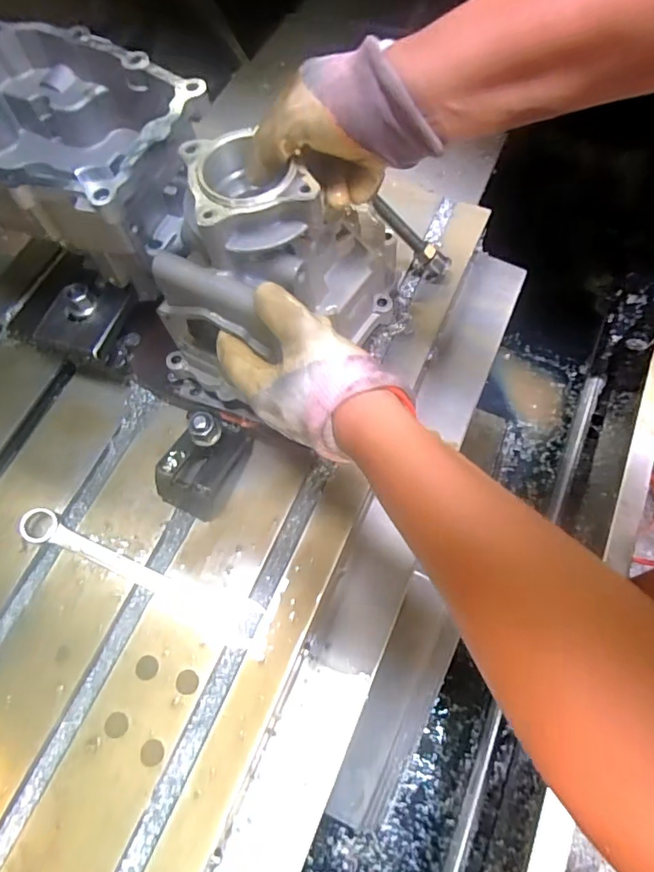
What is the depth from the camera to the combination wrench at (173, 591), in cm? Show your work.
Edges: (18, 521), (254, 625)
Real size parallel to the image plane ≈ 25.5 cm
Apparent size = √((254 − 18)² + (625 − 521)²) = 258 px
Focal length ≈ 520 px
Depth = focal length × real size ÷ apparent size = 520 × 25.5 ÷ 258 = 51.4 cm
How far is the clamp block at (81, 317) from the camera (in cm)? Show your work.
Edges: (108, 283), (65, 357)
Real size parallel to the image plane ≈ 8.8 cm
Apparent size = √((108 − 65)² + (357 − 283)²) = 86 px
Depth = focal length × real size ÷ apparent size = 520 × 8.8 ÷ 86 = 53.2 cm
